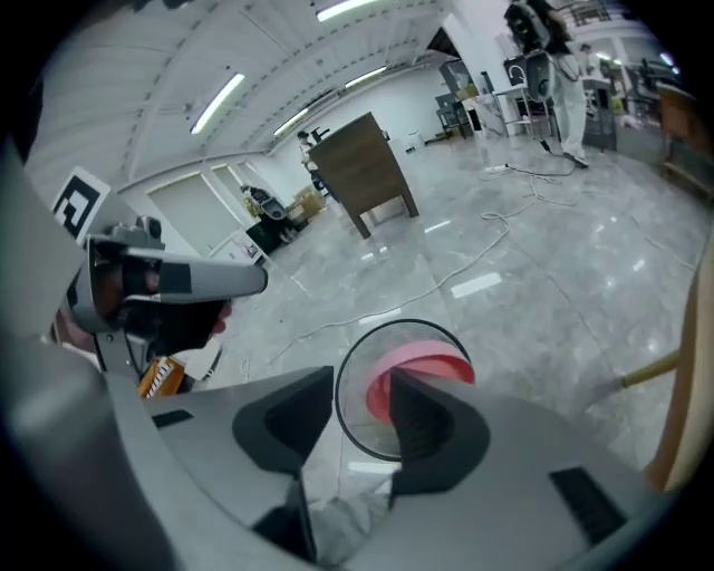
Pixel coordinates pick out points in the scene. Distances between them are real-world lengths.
The spot at <405, 171> and the spot at <415, 225> sit about 1736 mm from each other.
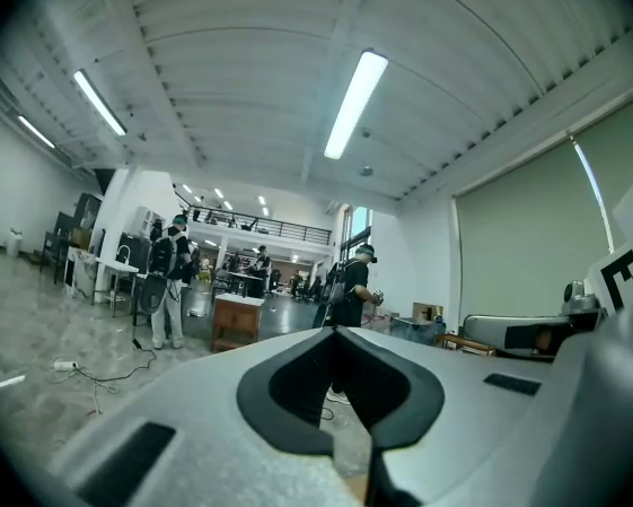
The spot at <394, 114> and the spot at <336, 223> sit about 3934 mm from each other.
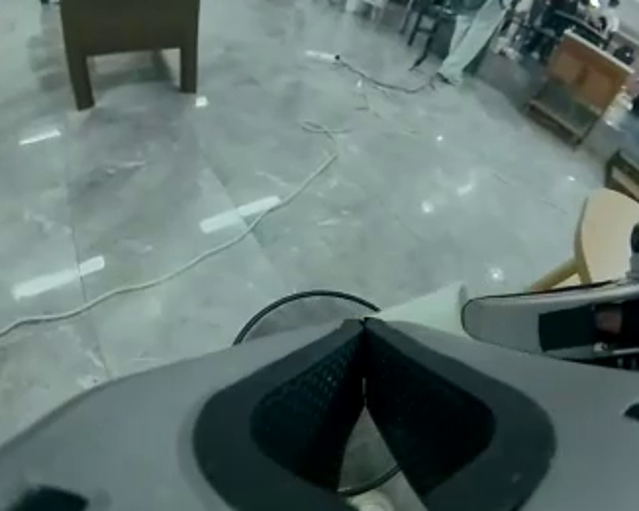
The spot at <510, 175> and the spot at <532, 22> sit about 3211 mm from each other.
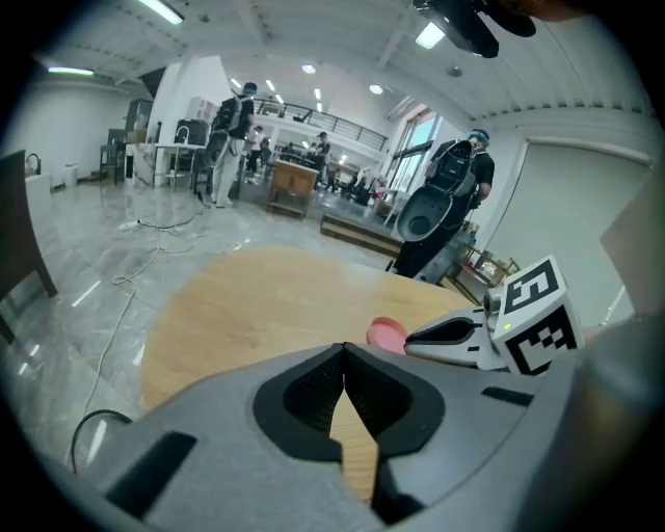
The spot at <202, 331> and the spot at <397, 162> sit about 6328 mm from each other.
